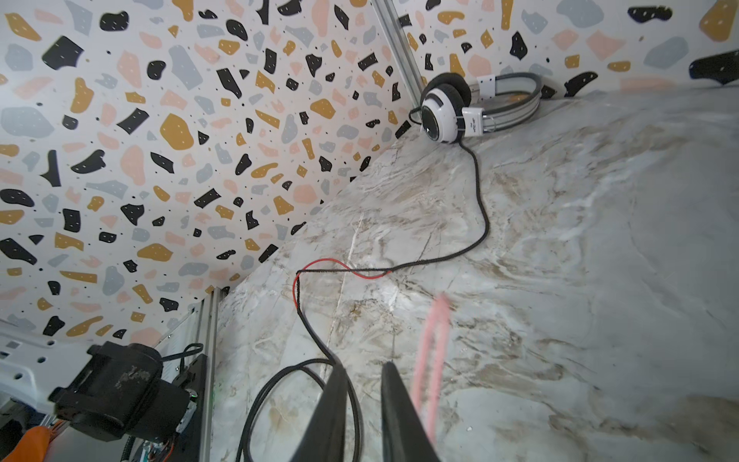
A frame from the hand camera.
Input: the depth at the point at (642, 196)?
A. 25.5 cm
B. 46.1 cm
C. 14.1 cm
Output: A
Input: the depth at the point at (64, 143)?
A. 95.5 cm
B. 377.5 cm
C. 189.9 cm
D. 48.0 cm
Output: D
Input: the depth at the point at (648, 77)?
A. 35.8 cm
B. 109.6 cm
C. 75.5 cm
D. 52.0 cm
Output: A
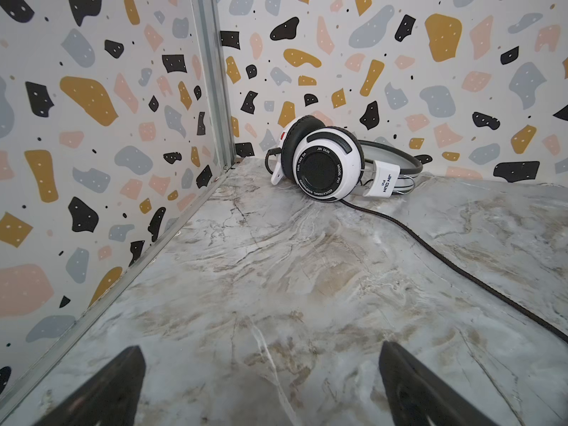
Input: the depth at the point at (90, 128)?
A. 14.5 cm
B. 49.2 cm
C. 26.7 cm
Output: C
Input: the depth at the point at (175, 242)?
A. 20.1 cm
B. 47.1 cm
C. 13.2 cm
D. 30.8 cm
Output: D
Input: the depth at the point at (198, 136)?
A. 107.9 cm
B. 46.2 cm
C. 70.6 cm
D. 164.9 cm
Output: B
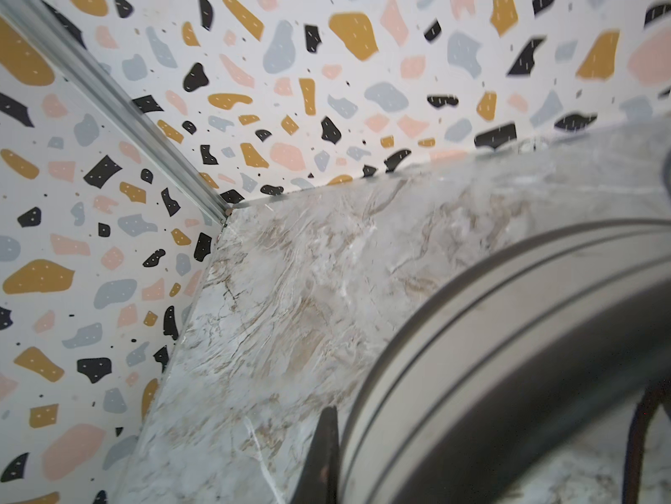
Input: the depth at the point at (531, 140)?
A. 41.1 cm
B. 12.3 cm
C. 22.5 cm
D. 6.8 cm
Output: A
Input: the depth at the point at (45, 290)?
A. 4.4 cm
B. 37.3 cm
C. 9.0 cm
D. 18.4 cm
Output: B
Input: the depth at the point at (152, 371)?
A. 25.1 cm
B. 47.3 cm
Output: B
